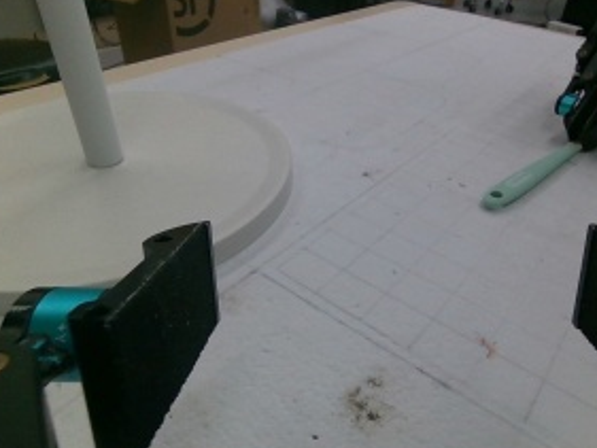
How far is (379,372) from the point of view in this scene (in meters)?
0.169

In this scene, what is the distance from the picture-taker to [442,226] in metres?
0.242

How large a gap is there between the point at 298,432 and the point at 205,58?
40.0 centimetres

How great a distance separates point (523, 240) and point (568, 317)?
0.177 feet

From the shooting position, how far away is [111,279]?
0.645ft

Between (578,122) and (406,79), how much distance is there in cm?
16.9

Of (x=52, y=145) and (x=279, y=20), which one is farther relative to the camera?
(x=279, y=20)

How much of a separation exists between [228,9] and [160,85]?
1.565 m

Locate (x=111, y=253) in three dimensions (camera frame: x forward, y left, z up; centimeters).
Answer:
(20.9, 8.0, -1.3)

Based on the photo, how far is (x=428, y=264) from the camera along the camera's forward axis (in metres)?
0.217

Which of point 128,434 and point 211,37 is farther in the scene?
point 211,37

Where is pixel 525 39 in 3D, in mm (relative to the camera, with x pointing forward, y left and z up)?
(571, -297, 242)

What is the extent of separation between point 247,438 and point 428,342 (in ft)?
0.253

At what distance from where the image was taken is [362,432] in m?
0.151

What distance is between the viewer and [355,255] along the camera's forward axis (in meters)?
0.223

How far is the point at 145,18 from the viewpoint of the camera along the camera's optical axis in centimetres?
166.8

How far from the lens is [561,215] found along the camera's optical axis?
0.823 feet

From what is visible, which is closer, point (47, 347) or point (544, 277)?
point (47, 347)

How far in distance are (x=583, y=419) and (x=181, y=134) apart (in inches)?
10.34

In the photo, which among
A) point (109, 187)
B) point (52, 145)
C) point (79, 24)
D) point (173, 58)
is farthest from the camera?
point (173, 58)

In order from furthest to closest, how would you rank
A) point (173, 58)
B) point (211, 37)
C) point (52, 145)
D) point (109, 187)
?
point (211, 37) → point (173, 58) → point (52, 145) → point (109, 187)

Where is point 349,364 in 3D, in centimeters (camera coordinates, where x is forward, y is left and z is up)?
(17.3, -2.0, -5.3)

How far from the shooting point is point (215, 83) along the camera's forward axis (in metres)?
0.409
